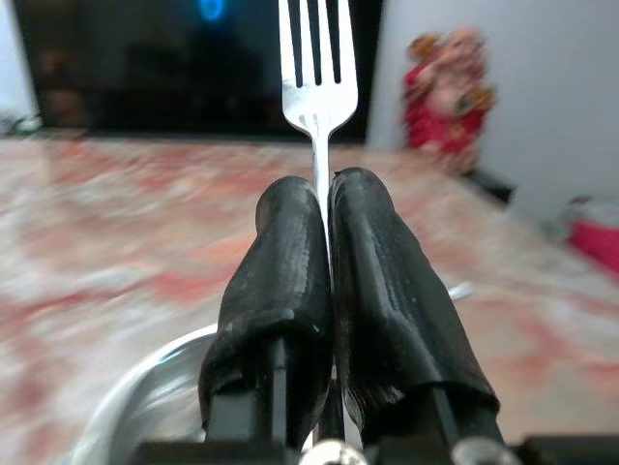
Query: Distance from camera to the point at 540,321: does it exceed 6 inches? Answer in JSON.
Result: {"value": true}
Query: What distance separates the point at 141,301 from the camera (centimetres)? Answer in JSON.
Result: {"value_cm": 33.8}
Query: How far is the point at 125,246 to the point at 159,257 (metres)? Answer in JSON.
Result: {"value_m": 0.047}
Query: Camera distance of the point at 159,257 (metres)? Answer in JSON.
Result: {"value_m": 0.406}
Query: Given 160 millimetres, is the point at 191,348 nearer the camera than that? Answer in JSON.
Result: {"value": false}
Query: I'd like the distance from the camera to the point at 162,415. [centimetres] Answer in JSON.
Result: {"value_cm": 20.8}
